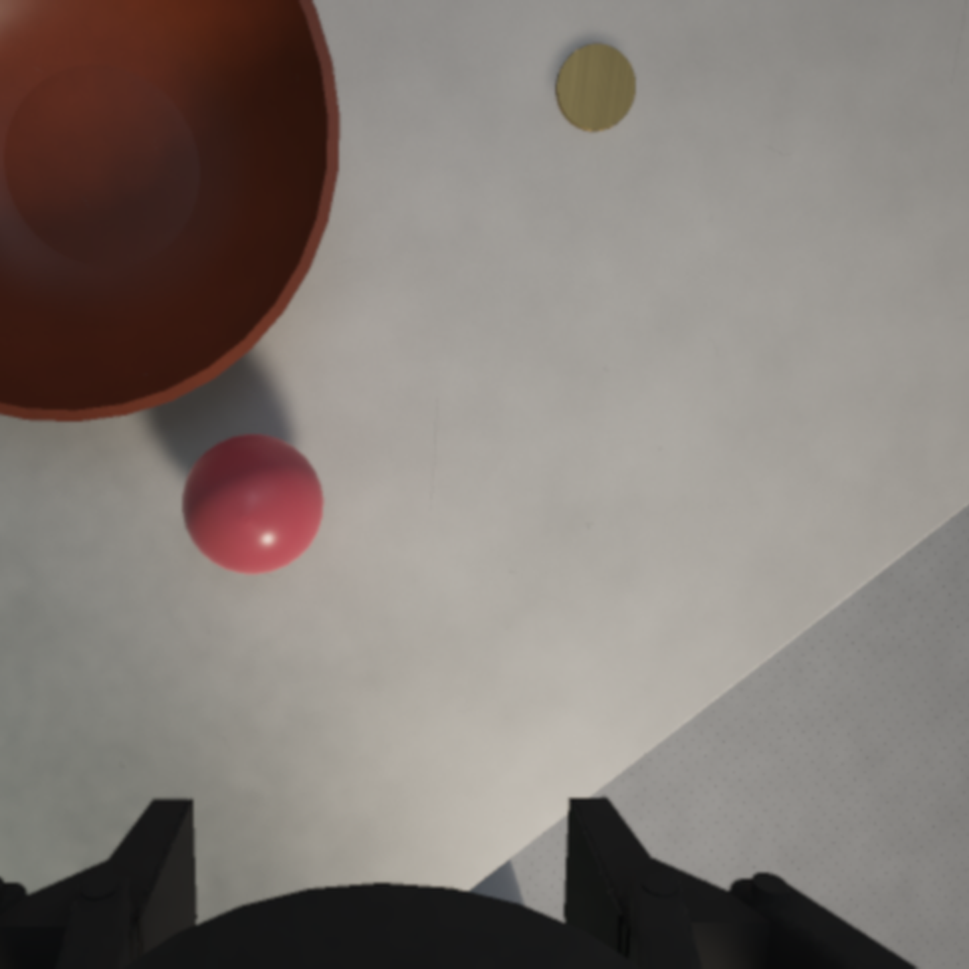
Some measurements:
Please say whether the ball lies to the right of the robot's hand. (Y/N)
N
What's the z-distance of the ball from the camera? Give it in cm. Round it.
Depth: 22 cm.
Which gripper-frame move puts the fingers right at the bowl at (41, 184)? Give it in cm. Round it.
10 cm left, 14 cm up and 13 cm forward, gripper frame.
